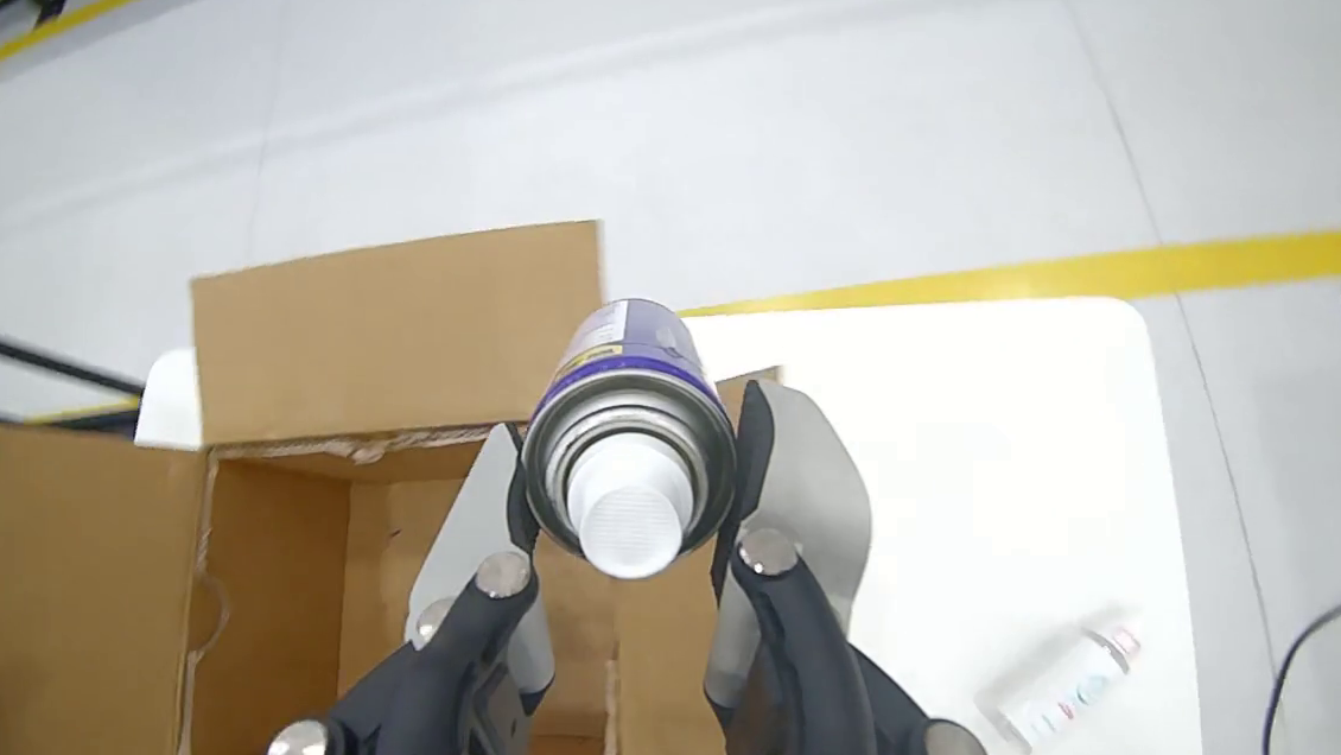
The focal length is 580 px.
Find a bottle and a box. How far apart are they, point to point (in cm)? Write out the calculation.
Bottle: at (629, 454), depth ≈ 9.7 cm
Box: at (150, 610), depth ≈ 37.3 cm
Gap in the image plane ≈ 35.0 cm
Depth gap = 37.3 − 9.7 = 27.6 cm
Total distance = √(gap in the image plane² + depth gap²) = √(35.0² + 27.6²) = 44.6 cm
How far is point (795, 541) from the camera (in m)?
0.087
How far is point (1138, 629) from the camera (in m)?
0.398
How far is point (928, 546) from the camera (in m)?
0.439
